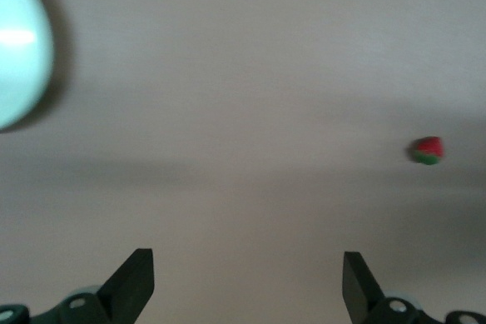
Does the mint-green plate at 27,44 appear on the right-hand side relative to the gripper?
no
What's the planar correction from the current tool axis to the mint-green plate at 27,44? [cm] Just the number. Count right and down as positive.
-23.9, -15.3
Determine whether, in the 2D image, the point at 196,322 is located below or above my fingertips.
below
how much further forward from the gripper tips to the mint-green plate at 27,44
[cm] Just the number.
17.9
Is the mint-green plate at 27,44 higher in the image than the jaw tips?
yes
